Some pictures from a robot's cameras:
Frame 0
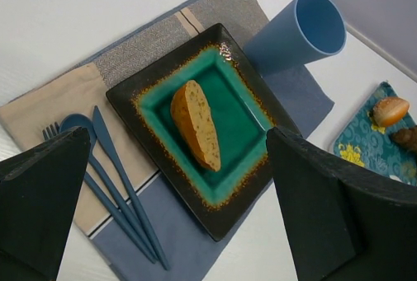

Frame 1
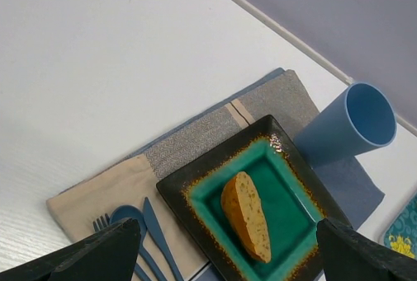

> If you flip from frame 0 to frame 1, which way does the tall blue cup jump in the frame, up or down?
down
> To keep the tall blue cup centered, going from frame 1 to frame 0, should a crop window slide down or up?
up
